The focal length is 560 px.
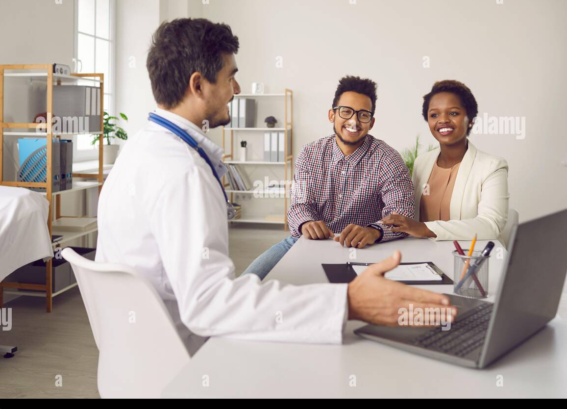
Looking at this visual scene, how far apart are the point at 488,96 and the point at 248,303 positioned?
543 cm

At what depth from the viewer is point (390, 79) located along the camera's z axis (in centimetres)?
596

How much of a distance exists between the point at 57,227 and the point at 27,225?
804mm

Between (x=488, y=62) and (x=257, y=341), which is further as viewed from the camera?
(x=488, y=62)

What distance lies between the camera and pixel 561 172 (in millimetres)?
5758

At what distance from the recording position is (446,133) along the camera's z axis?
2.27 metres

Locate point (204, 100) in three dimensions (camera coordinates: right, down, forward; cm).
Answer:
(-18, -23, 127)

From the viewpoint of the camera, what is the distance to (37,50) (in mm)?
3774

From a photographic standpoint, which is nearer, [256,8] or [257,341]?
[257,341]

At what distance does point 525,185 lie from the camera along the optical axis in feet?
19.1

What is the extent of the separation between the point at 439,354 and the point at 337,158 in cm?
149

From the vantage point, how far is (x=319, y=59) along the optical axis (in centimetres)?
609

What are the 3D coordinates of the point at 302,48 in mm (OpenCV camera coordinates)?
(207, -1688, 6124)

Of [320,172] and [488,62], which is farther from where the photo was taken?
[488,62]

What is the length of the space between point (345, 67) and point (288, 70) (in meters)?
0.62

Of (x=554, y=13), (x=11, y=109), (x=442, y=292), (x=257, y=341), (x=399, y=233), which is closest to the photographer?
(x=257, y=341)

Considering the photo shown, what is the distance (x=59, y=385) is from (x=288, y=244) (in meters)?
1.11

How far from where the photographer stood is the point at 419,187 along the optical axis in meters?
2.41

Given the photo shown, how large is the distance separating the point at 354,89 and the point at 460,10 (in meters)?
4.03

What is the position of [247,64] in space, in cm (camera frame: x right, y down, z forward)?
(-40, -154, 624)

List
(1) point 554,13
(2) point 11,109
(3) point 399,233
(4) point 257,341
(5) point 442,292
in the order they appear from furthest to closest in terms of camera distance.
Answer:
(1) point 554,13 → (2) point 11,109 → (3) point 399,233 → (5) point 442,292 → (4) point 257,341

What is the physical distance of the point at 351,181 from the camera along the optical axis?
2.33m

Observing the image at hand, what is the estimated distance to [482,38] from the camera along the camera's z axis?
5.76 m
